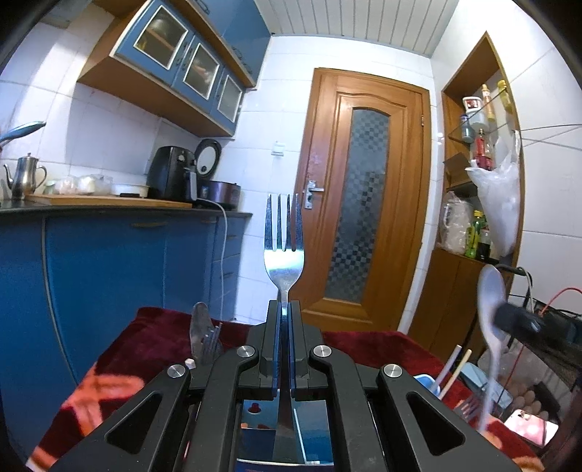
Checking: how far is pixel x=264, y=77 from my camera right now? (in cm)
133.4 centimeters
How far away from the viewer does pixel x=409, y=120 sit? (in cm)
117.4 centimeters
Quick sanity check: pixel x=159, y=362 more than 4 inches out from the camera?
Yes
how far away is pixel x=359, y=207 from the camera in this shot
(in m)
1.327 meters
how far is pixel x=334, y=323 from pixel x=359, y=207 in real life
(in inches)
30.4 inches
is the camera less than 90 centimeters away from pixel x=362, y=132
No
